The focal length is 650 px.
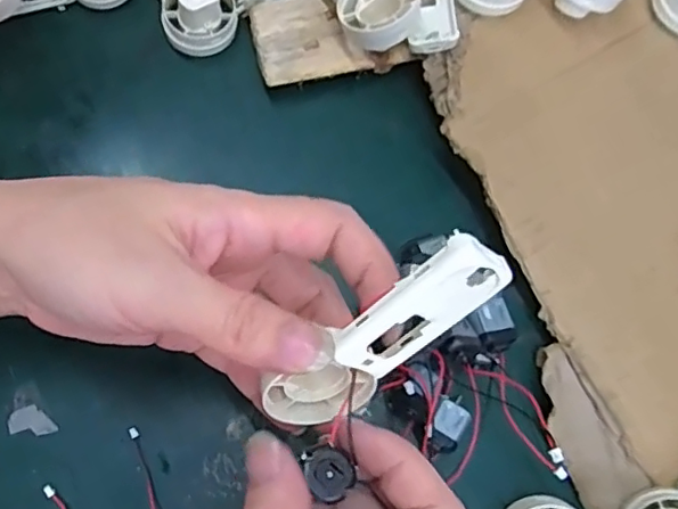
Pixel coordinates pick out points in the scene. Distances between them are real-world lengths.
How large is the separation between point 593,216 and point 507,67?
0.09 metres

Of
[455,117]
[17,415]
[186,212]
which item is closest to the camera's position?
[186,212]

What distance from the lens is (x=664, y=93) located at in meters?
0.36

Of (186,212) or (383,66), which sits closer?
(186,212)

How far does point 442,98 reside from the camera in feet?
1.15

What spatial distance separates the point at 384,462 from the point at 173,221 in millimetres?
103

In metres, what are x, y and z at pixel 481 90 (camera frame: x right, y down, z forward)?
(0.069, -0.081, 0.348)

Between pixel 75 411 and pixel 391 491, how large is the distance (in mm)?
172

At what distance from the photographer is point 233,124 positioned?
1.232 feet

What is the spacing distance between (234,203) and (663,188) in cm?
23.6

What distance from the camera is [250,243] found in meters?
0.22

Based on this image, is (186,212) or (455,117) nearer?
(186,212)

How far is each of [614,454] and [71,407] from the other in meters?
0.26

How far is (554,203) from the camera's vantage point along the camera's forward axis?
33.9 cm

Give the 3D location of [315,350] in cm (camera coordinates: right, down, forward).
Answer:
(-0.8, 3.0, 20.5)

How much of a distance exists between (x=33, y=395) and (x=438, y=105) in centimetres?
24.9

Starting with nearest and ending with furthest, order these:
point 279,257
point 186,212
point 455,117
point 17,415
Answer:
point 186,212 < point 279,257 < point 17,415 < point 455,117

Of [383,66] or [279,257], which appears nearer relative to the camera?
[279,257]

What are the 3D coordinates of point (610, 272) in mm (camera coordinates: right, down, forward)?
(129, 10, 334)

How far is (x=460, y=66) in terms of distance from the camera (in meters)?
0.35

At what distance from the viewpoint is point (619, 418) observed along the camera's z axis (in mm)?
321

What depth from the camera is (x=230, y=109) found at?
0.37 metres

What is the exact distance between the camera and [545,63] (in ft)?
1.18
